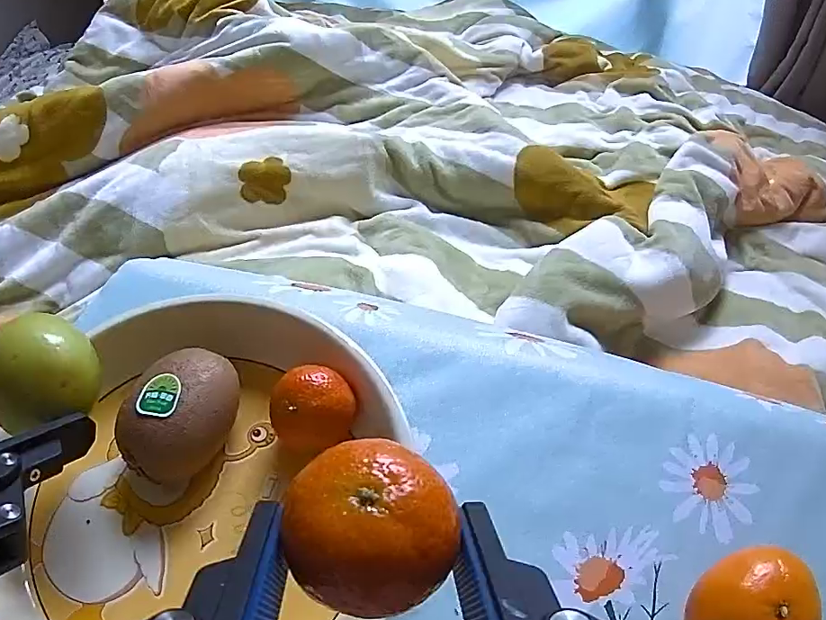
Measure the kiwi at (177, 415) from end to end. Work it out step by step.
Actual size ≈ 6.0 cm
Edges: (140, 472), (218, 354)
Size in pixels = sqrt((218 - 140)^2 + (472 - 354)^2) = 141 px
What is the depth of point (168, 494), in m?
0.229
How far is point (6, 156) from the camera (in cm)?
63.9
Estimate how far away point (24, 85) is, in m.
0.865
